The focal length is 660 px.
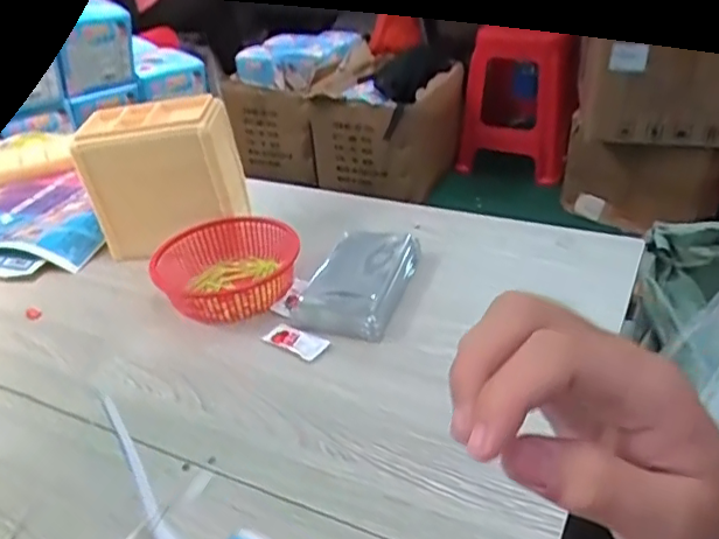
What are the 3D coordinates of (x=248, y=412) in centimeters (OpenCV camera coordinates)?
(-8.5, 10.9, 50.2)

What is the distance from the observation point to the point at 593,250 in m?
0.68

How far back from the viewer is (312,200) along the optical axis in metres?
0.84

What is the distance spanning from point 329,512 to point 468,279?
0.33 m

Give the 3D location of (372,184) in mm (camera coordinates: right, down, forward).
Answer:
(60, -381, 2954)

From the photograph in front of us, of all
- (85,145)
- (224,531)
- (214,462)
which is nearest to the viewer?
(224,531)

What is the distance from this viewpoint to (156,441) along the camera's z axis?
48.5 cm

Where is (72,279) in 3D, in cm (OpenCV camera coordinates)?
(-30.2, 1.0, 69.1)

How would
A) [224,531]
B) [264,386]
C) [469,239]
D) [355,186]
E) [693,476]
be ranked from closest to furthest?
[693,476] → [224,531] → [264,386] → [469,239] → [355,186]

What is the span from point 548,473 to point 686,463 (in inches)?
1.86

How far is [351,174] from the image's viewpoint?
2861 millimetres

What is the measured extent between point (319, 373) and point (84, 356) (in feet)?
0.70

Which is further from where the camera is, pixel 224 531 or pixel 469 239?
pixel 469 239

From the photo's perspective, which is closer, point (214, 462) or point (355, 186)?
point (214, 462)

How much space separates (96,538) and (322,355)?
215 millimetres

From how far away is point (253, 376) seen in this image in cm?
53.8

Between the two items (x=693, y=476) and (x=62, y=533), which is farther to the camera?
(x=62, y=533)

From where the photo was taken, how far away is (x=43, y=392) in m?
0.55

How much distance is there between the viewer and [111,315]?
625 millimetres

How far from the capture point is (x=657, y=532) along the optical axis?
208 mm

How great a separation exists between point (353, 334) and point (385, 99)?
7.893 feet

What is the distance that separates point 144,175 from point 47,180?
11.71 inches

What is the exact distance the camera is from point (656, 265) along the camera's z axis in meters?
0.93
